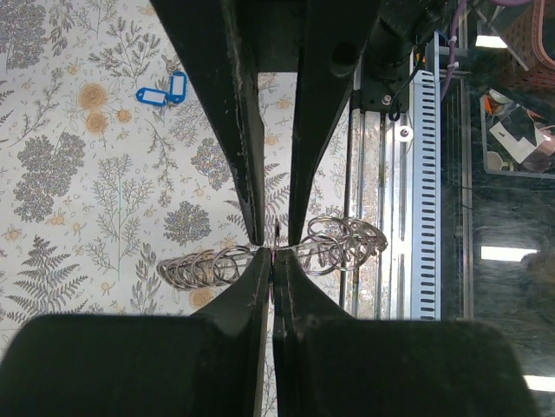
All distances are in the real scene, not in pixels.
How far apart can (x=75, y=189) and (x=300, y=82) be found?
448 mm

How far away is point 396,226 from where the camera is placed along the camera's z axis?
45.8cm

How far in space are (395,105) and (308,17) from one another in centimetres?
44.1

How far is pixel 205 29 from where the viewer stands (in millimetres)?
89

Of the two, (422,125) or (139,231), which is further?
(422,125)

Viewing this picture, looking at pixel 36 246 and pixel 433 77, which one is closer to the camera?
pixel 36 246

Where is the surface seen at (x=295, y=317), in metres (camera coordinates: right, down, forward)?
(0.003, 0.023, 0.075)

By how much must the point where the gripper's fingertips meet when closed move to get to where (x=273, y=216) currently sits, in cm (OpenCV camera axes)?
(-0.4, -1.4, 30.5)

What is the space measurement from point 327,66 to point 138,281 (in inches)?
16.18

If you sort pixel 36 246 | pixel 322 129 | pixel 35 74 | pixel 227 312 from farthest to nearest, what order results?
pixel 35 74 > pixel 36 246 > pixel 322 129 > pixel 227 312

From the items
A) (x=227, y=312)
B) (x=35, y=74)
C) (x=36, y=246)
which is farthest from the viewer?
(x=35, y=74)

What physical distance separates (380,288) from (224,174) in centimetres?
25.9

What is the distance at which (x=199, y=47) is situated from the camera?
0.303ft

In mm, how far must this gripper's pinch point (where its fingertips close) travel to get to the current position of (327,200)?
322

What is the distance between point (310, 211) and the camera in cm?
45.8

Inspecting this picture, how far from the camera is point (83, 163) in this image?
45.7 centimetres

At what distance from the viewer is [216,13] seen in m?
0.086

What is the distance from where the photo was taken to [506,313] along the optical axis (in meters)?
0.451

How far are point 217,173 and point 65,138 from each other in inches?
8.53

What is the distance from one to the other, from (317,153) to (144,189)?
39.2cm

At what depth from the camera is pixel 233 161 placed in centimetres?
11.8

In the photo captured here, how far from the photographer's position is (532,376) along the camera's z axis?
43.3 centimetres

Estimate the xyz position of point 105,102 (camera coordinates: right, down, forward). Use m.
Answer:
(-0.247, -0.157, 0.474)

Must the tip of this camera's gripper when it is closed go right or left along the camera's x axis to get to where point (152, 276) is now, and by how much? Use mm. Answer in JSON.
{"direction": "left", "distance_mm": 161}

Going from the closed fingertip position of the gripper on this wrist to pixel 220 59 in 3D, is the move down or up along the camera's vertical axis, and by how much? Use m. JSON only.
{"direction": "up", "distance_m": 0.062}

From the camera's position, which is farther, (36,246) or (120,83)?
(120,83)

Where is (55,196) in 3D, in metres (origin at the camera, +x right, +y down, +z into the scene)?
(-0.300, -0.022, 0.447)
